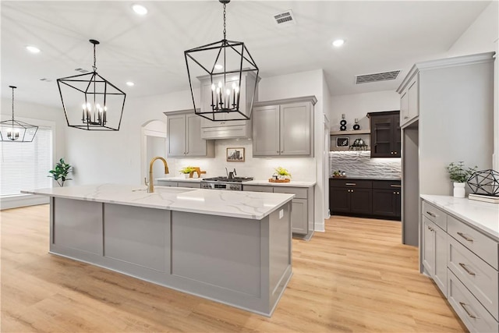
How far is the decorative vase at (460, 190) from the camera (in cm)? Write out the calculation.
Edges: (459, 182), (459, 197)
True size ≈ 15.9 cm
Apparent size = 197 - 182 = 15 px
Focal length ≈ 240 px
Depth = focal length · true size / apparent size = 240 · 15.9 / 15 = 254.4 cm
